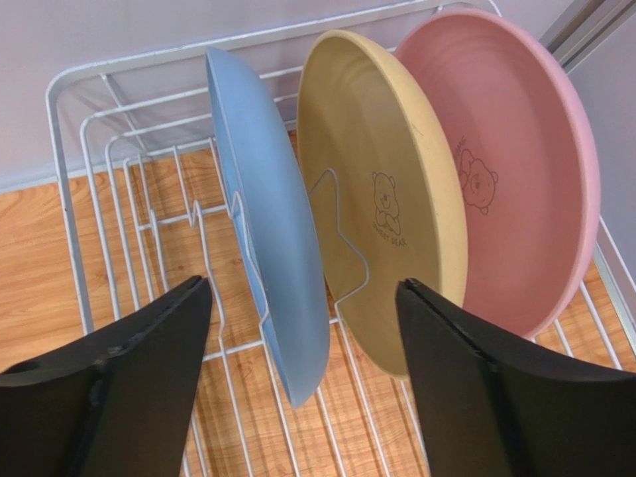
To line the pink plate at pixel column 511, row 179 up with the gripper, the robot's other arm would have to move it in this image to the left.
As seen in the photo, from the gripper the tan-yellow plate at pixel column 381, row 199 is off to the right.
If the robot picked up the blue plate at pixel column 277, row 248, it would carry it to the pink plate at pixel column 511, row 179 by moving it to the right in the frame.
